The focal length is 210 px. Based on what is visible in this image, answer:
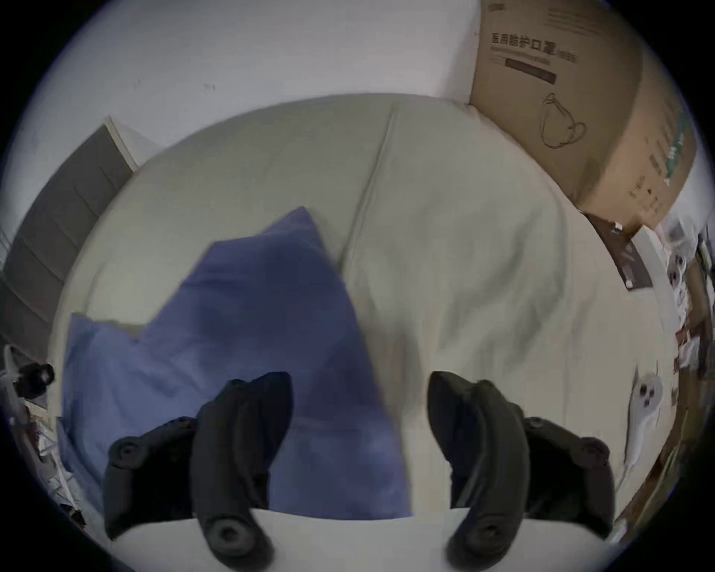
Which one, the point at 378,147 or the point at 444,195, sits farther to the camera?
the point at 378,147

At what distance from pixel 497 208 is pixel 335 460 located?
28.8cm

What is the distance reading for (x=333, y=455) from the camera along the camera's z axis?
105 millimetres

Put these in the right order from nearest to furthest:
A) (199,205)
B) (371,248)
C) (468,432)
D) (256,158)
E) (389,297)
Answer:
1. (468,432)
2. (389,297)
3. (371,248)
4. (199,205)
5. (256,158)

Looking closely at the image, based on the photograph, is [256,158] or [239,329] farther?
[256,158]

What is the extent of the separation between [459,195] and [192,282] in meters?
0.306

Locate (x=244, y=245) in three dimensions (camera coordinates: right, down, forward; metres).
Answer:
(-0.111, -0.040, 0.186)

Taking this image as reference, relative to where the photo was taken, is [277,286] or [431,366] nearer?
[431,366]

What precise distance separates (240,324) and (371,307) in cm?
10.4

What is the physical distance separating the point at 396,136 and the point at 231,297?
34.5 centimetres

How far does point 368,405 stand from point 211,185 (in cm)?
37.4

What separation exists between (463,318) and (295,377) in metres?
0.127

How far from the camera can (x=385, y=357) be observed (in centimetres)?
13.5

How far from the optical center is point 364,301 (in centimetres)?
15.6

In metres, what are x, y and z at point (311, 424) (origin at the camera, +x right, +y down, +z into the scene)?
(-0.030, 0.089, 0.116)

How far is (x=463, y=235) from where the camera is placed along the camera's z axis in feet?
0.605

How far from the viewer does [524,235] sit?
183 mm

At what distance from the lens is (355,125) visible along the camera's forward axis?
0.332m

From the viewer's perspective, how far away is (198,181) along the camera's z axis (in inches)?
11.25

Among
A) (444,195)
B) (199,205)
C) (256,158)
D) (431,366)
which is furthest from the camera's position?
(256,158)

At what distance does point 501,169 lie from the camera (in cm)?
25.1

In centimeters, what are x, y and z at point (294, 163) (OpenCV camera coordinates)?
(-9.2, -17.8, 26.6)

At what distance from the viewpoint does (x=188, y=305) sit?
15.9 centimetres
